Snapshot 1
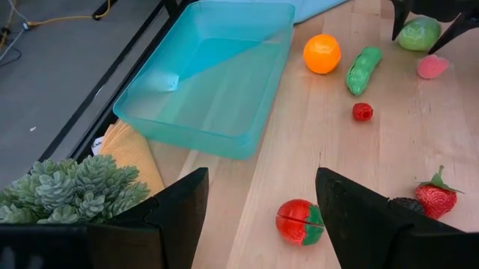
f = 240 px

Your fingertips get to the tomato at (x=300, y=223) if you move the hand 4.4 cm right, 9.7 cm down and 8.8 cm forward.
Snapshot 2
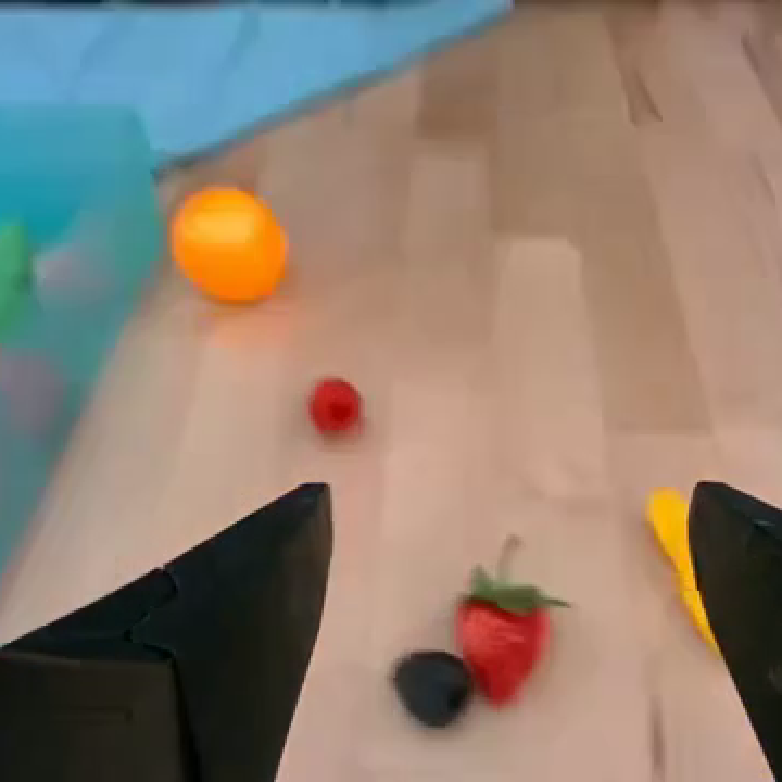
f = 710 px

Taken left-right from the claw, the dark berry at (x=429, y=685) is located 1.2 cm left.
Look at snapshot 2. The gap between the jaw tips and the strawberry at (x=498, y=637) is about 13.6 cm.
